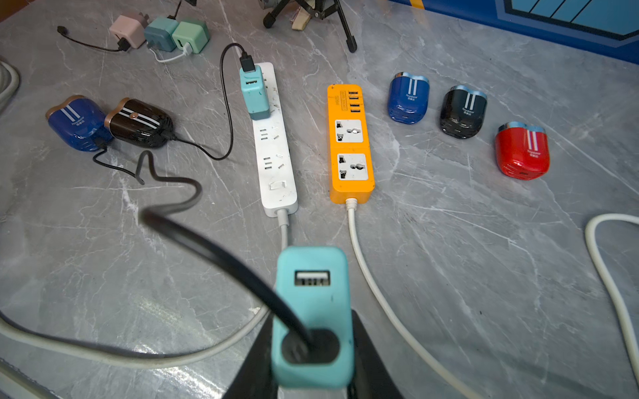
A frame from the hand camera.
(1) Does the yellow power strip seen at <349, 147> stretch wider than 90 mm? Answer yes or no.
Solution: no
